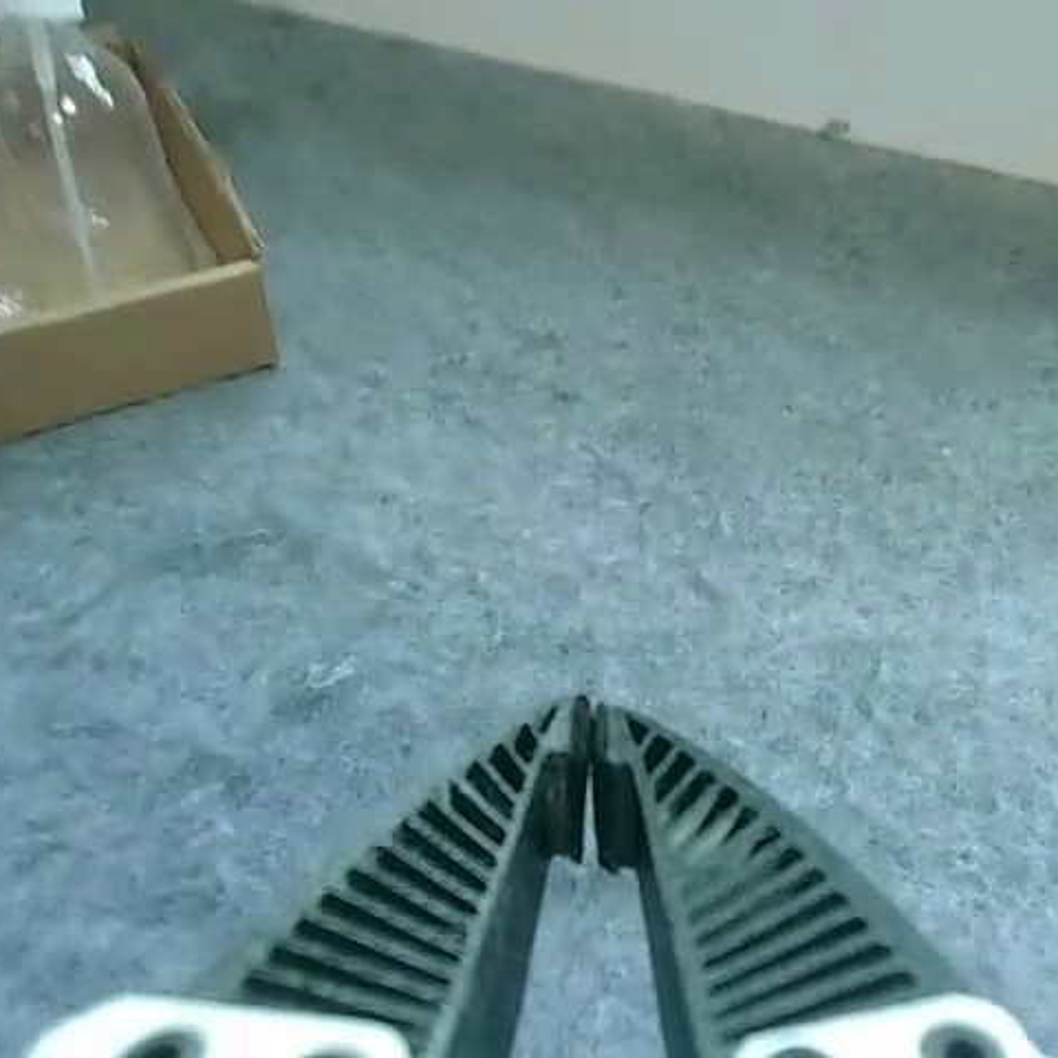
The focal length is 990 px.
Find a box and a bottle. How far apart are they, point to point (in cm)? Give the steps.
Box: at (54, 369), depth ≈ 28.7 cm
Bottle: at (69, 122), depth ≈ 26.4 cm
Gap across the image ≈ 6.4 cm
Depth gap = 28.7 − 26.4 = 2.3 cm
Total distance = √(gap across the image² + depth gap²) = √(6.4² + 2.3²) = 6.8 cm
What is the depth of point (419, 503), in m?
0.30
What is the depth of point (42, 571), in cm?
27.2
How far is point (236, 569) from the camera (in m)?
0.28
